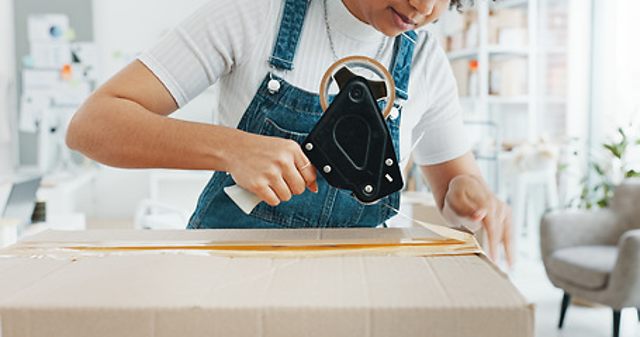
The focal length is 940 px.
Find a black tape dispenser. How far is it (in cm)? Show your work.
Pixel: (350, 135)
Edge pixels: (249, 212), (384, 68)
Size in pixels = √((384 − 249)² + (212 − 68)²) = 197 px
Physical size ≈ 21.9 cm
Depth = focal length × physical size ÷ size in pixels = 940 × 21.9 ÷ 197 = 104.5 cm
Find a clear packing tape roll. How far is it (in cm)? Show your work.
Pixel: (362, 65)
Edge pixels: (322, 77), (393, 82)
Size in pixels = √((393 − 322)² + (82 − 77)²) = 71 px
Physical size ≈ 8.2 cm
Depth = focal length × physical size ÷ size in pixels = 940 × 8.2 ÷ 71 = 108.6 cm
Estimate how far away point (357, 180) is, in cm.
104.6
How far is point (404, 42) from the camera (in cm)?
138.0
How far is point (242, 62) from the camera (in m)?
1.320
